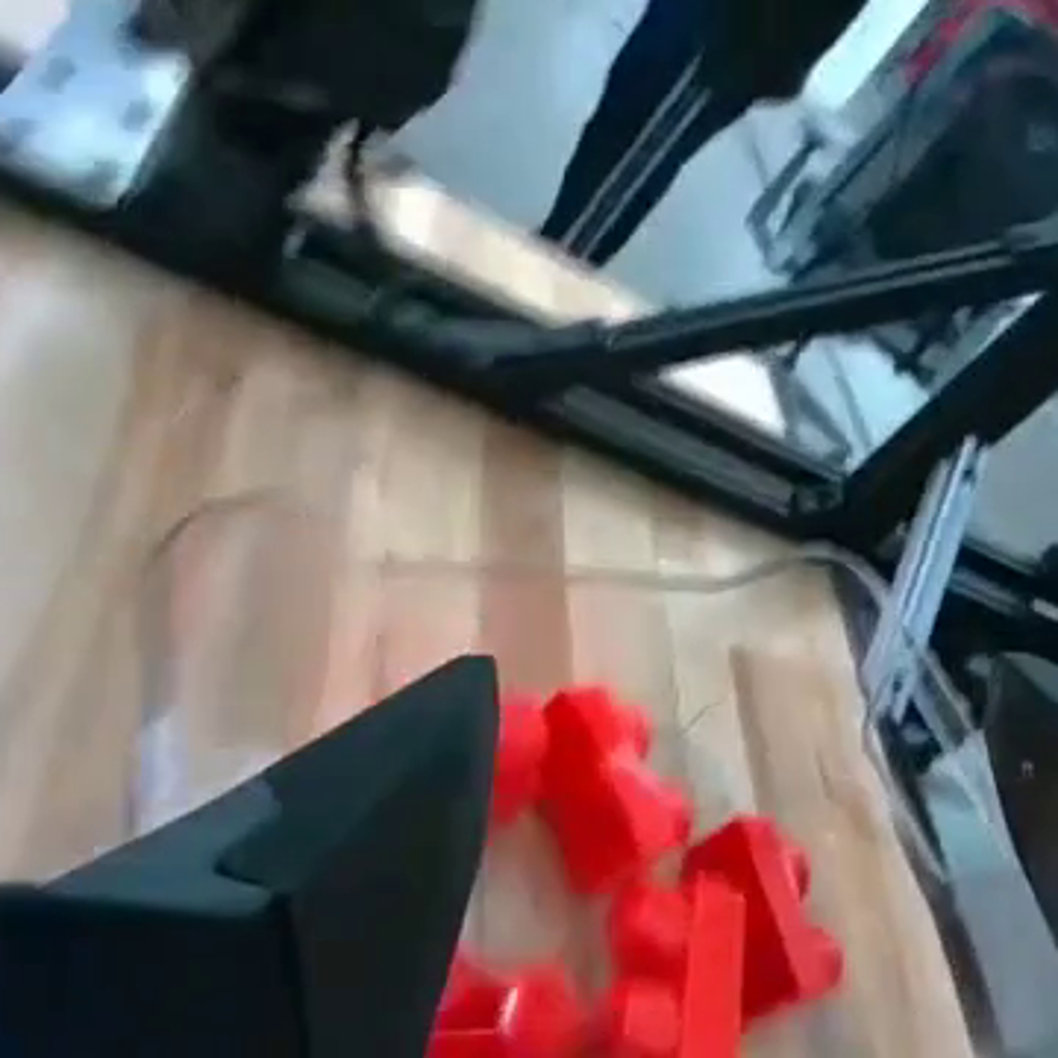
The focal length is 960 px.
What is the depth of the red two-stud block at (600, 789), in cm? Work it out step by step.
Physical size ≈ 6.4 cm
Endpoints: (553, 697), (642, 869)
Apparent size = sqrt((642 - 553)^2 + (869 - 697)^2) = 194 px
Distance from the camera = focal length * physical size / apparent size = 960 * 6.4 / 194 = 31.7 cm
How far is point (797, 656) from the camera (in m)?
0.481
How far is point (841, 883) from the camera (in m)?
0.397
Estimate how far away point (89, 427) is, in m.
0.322
